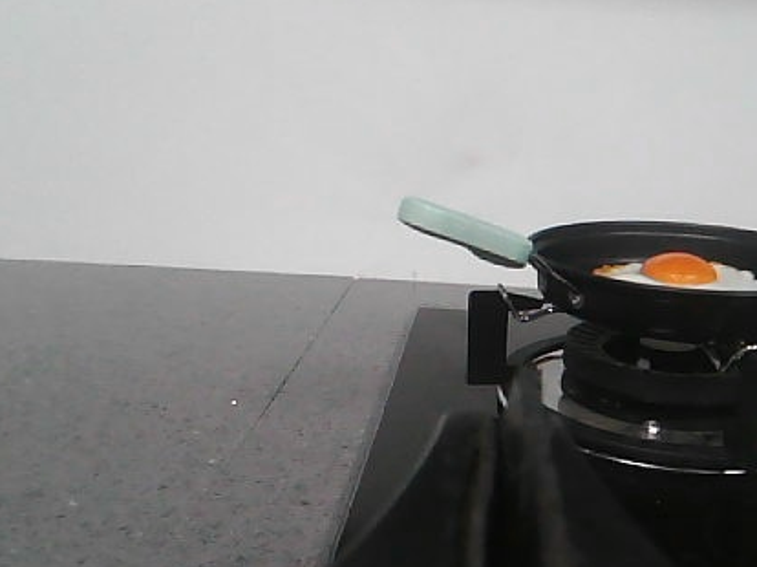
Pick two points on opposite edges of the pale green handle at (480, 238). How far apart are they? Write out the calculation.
True span ≈ 6.1 cm
Edge pixels: (399, 209), (528, 256)
Span in pixels = √((528 - 399)² + (256 - 209)²) = 137 px
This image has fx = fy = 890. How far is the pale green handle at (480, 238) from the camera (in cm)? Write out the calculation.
Distance = focal length · true span / span in pixels = 890 · 6.1 / 137 = 39.6 cm
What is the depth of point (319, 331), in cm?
59.4
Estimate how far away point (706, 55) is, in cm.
69.9
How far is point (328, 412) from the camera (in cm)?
46.1
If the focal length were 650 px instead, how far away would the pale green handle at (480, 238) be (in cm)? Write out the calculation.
Distance = focal length · true span / span in pixels = 650 · 6.1 / 137 = 28.9 cm
